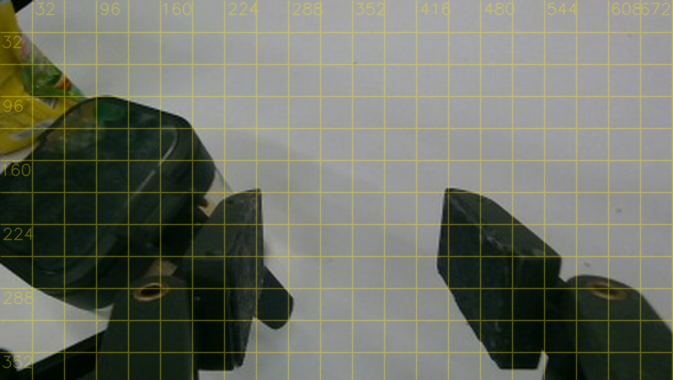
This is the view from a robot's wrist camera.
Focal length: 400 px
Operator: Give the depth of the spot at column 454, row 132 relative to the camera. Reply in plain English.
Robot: Looking through the camera, the spot at column 454, row 132 is about 228 millimetres away.
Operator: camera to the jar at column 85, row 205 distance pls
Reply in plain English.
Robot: The z-distance from the camera to the jar at column 85, row 205 is 125 millimetres.
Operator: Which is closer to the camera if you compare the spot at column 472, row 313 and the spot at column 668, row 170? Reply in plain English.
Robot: Between the spot at column 472, row 313 and the spot at column 668, row 170, the one that comes first in depth is the spot at column 472, row 313.
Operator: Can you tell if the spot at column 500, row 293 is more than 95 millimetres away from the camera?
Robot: Nope
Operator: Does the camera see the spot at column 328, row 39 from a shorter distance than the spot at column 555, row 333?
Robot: Nope
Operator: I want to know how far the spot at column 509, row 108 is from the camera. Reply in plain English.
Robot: The estimated depth of the spot at column 509, row 108 from the camera is 230 millimetres.
